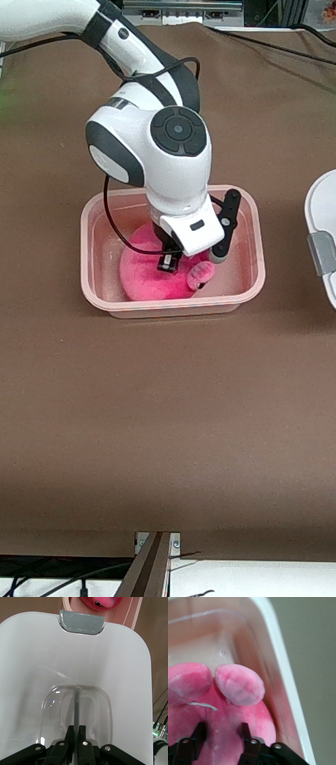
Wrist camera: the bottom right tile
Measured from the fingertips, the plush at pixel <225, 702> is 35 millimetres away.
